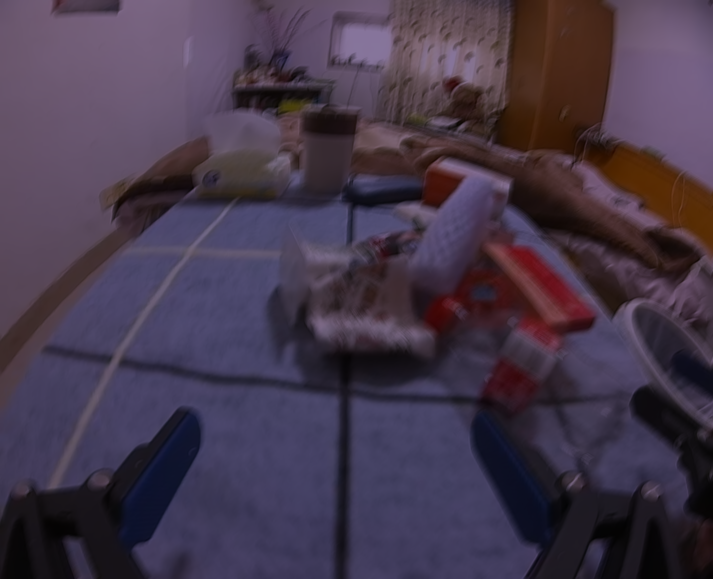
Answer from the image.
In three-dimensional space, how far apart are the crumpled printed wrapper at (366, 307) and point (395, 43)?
2.787m.
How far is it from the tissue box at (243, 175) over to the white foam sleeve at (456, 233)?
0.328m.
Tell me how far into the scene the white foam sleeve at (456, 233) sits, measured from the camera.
0.229m.
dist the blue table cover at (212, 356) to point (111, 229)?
1.482m.
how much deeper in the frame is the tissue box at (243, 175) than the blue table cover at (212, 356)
0.223m.
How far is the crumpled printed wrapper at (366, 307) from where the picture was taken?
0.234m.
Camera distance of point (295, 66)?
2.295m.
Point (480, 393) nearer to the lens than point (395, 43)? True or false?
True.
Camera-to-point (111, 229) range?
1.201m.
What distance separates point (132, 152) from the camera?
1.210m.
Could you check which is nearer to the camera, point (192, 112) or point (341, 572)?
Point (341, 572).
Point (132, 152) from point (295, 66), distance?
1.746m.
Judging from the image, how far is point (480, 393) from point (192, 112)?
2.157m.
